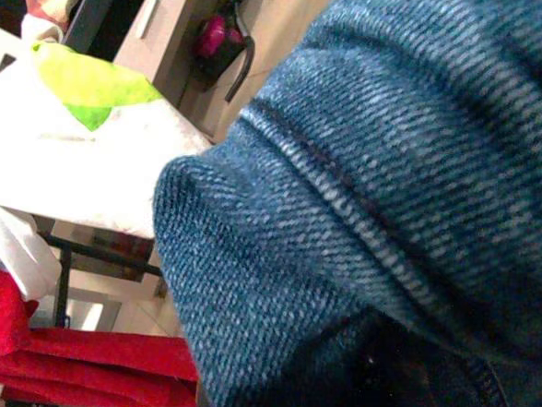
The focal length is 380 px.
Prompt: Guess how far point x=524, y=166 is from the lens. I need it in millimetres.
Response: 52 millimetres

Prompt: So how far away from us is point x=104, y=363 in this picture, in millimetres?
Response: 387 millimetres

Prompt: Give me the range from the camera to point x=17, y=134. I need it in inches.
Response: 10.5 inches

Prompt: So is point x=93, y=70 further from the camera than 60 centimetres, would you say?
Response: no

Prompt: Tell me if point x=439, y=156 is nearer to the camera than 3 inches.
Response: yes

